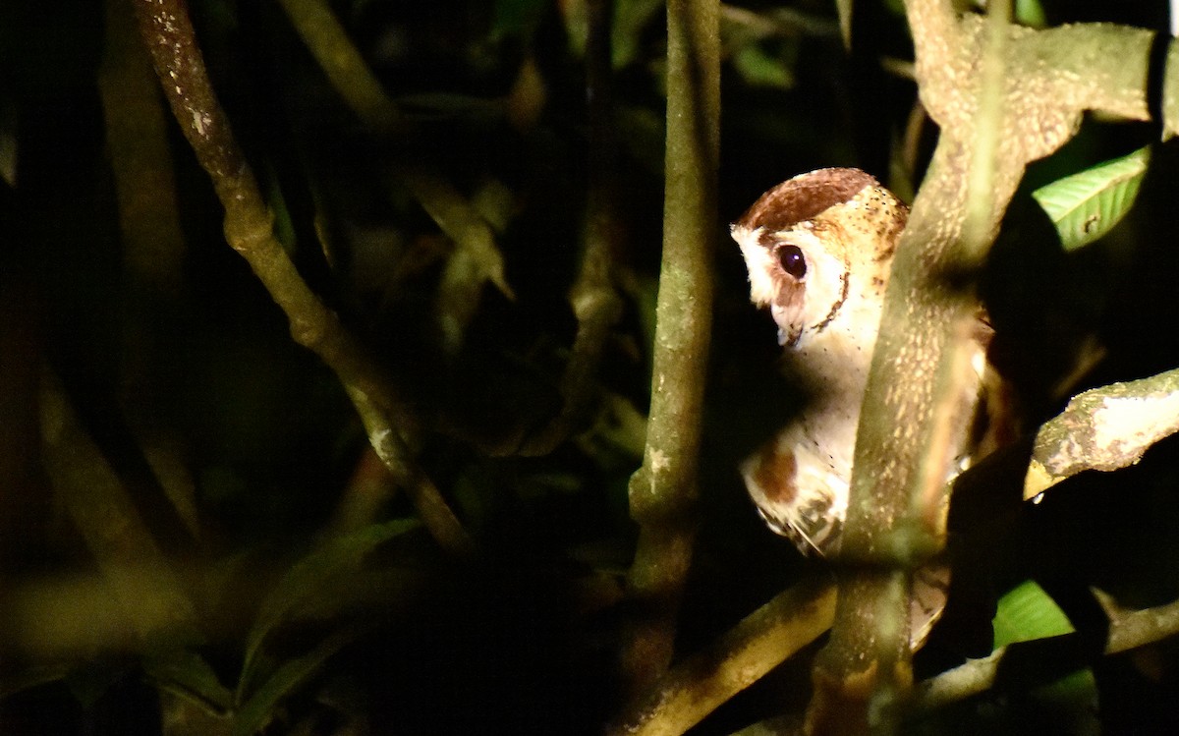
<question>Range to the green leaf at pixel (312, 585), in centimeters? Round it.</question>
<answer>87 centimeters</answer>
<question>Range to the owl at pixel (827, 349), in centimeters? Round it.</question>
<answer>89 centimeters</answer>
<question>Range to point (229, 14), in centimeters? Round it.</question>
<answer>95 centimeters</answer>
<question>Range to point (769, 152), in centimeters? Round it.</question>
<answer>107 centimeters</answer>
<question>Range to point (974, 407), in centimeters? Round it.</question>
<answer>84 centimeters</answer>
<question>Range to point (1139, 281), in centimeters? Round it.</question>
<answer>97 centimeters</answer>
